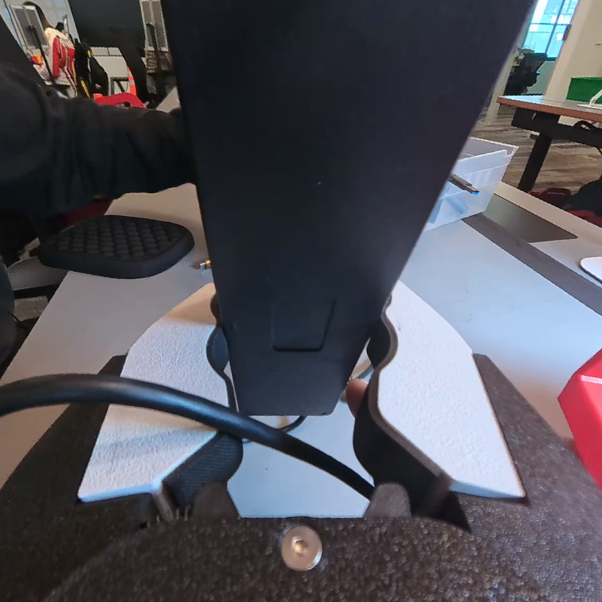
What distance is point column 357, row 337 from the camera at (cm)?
10.6 centimetres.

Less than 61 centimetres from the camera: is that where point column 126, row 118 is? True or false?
True.

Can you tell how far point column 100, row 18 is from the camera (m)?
4.562 metres.

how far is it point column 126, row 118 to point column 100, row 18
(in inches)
232.3 inches.

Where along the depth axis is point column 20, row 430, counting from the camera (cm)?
23.8 centimetres.

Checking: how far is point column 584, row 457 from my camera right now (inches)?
7.6 inches.

